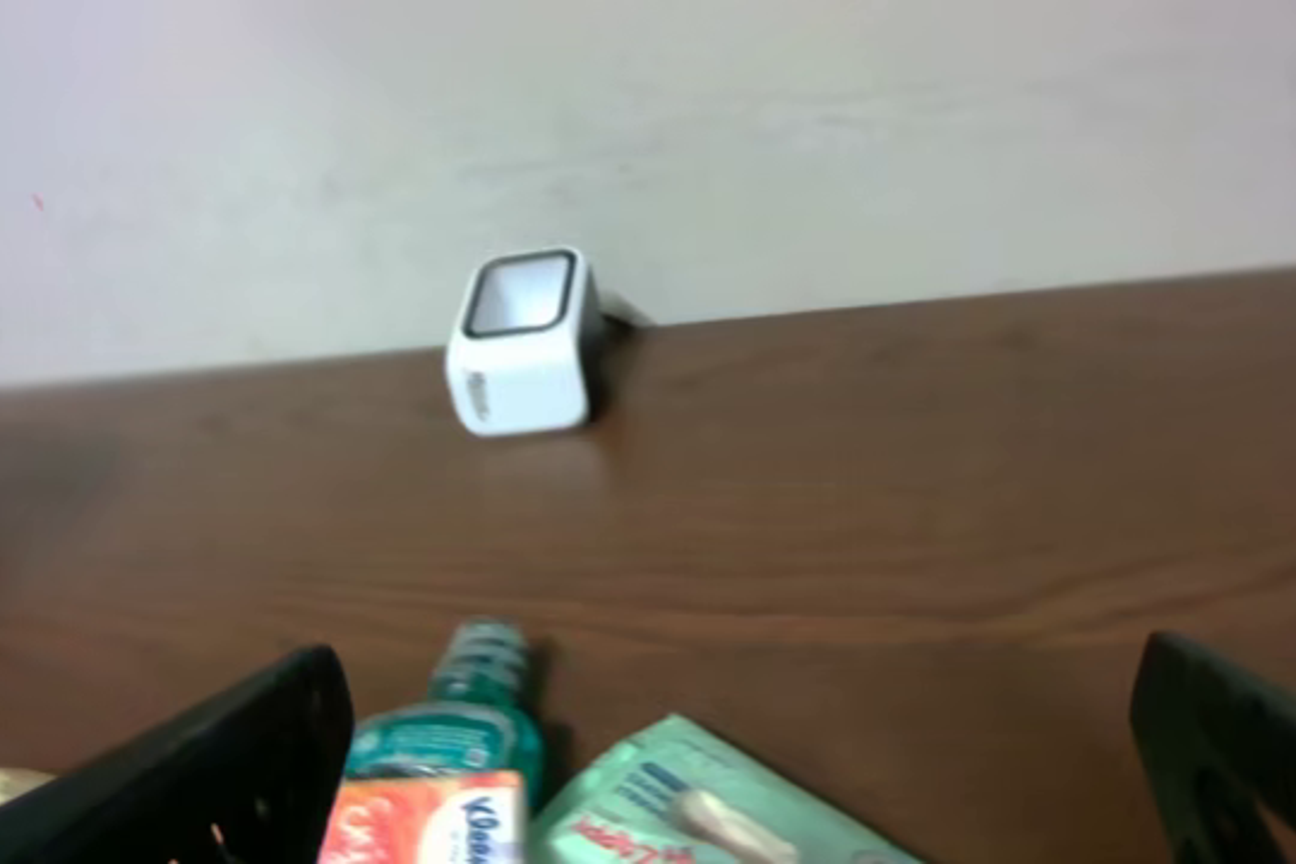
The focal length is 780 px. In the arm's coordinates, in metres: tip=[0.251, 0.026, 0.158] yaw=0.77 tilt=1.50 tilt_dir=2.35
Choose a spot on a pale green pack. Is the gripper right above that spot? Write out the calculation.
Pale green pack: at (608, 819)
Where the gripper would land: below the picture
Error right in the picture ≈ -0.062 m
Error up in the picture ≈ 0.077 m
Picture right, in the arm's axes = (cos(yaw), sin(yaw)) = (cos(0.77), sin(0.77)) = (0.718, 0.696)
Picture up, in the arm's axes = (-sin(yaw), cos(yaw)) = (-0.696, 0.718)
Move = error right × picture right + error up × picture up = -0.062 × (0.718, 0.696) + 0.077 × (-0.696, 0.718) = (-0.098, 0.012) m
New position = tip + move = (0.251, 0.026) + (-0.098, 0.012) = (0.153, 0.038) m
Length of the move = √((-0.098)² + 0.012²) = 0.099 m
Lined up (within 0.02 m)? 0.099 ≥ 0.02, so no
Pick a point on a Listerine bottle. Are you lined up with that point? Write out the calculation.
Listerine bottle: at (464, 733)
Where the gripper would land: below the picture
Error right in the picture ≈ -0.117 m
Error up in the picture ≈ 0.113 m
Picture right, in the arm's axes = (cos(yaw), sin(yaw)) = (cos(0.77), sin(0.77)) = (0.718, 0.696)
Picture up, in the arm's axes = (-sin(yaw), cos(yaw)) = (-0.696, 0.718)
Move = error right × picture right + error up × picture up = -0.117 × (0.718, 0.696) + 0.113 × (-0.696, 0.718) = (-0.163, 0.000) m
New position = tip + move = (0.251, 0.026) + (-0.163, 0.000) = (0.088, 0.026) m
Length of the move = √((-0.163)² + 0.000²) = 0.163 m
Lined up (within 0.02 m)? 0.163 ≥ 0.02, so no
